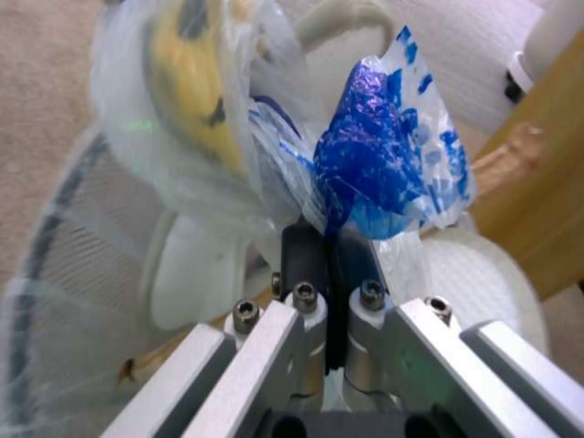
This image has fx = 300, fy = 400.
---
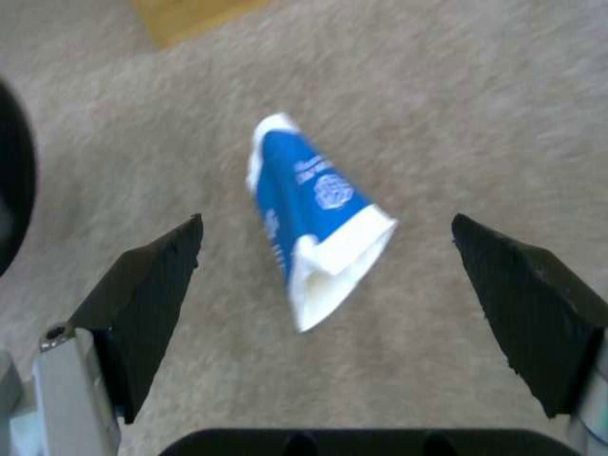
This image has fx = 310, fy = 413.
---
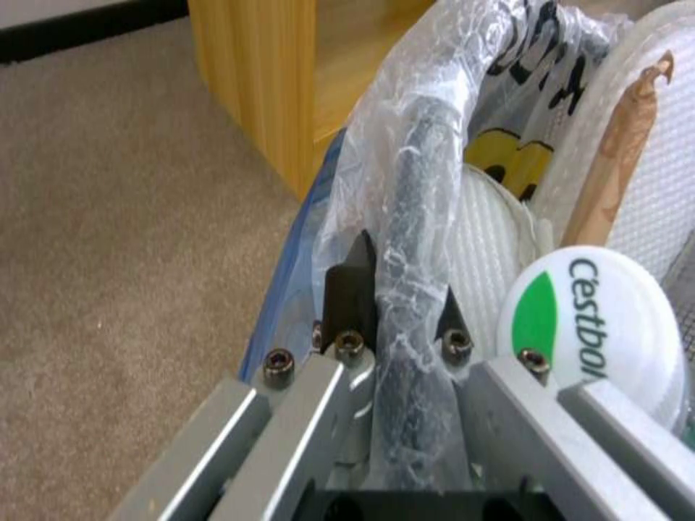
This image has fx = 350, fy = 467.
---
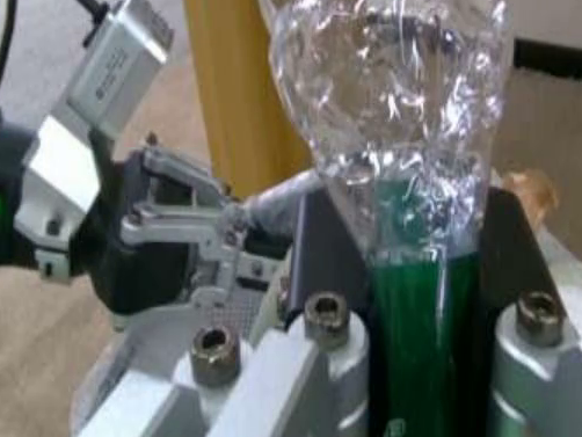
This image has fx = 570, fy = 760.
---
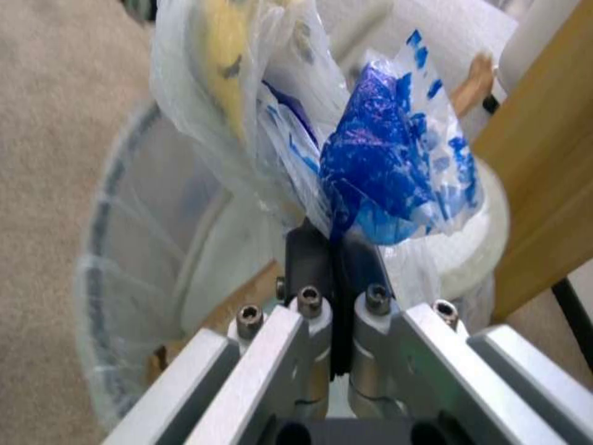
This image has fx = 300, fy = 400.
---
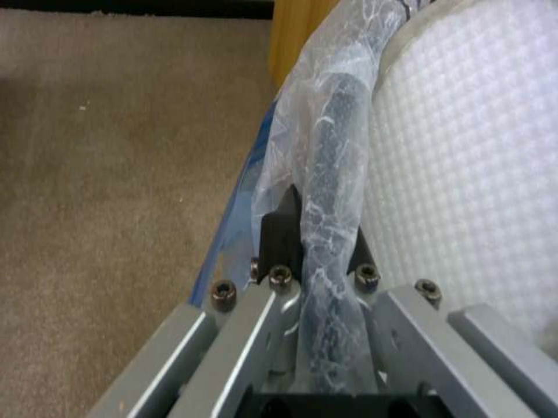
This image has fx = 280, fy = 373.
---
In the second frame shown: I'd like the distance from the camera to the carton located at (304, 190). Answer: 239 millimetres.
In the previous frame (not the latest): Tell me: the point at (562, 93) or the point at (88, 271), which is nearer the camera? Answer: The point at (88, 271).
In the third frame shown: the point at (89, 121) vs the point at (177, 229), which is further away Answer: The point at (89, 121).
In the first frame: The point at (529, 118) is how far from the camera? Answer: 412 millimetres.
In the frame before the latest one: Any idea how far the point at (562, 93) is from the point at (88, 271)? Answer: 551 millimetres.
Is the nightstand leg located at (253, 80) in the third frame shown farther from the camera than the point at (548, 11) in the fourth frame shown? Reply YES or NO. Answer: NO.
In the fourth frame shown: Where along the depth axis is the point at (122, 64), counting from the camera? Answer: 286 millimetres.
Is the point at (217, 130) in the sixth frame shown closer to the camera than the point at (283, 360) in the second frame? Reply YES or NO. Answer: NO.
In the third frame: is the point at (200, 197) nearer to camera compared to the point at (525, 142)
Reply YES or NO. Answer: NO.
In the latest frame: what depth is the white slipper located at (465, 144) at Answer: 159 millimetres.
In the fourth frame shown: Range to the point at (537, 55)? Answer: 1119 millimetres.
